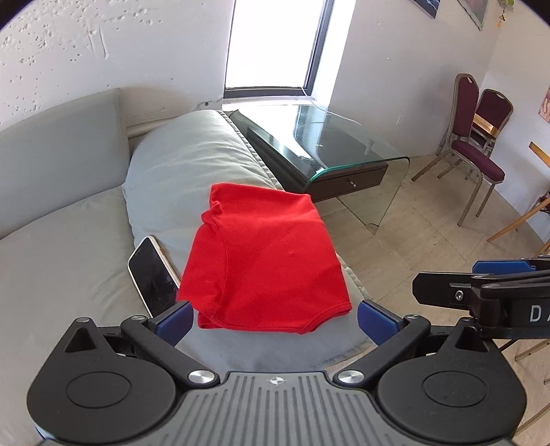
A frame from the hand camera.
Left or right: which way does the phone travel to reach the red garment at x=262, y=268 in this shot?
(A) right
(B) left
(A) right
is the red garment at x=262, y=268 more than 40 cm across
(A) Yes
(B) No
(B) No
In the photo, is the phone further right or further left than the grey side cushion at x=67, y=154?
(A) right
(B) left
(A) right
